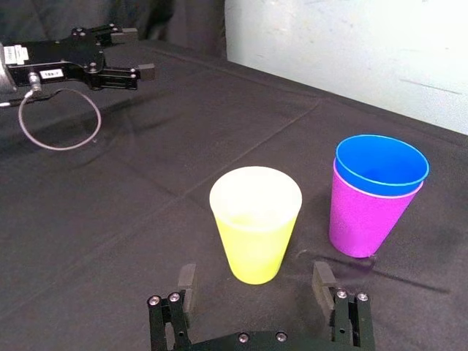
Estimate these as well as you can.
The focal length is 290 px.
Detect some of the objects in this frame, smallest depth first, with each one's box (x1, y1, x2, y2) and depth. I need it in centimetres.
- pink cup: [329, 162, 423, 257], 21.8 cm
- yellow cup: [210, 167, 302, 284], 23.9 cm
- blue cup: [336, 135, 429, 196], 24.6 cm

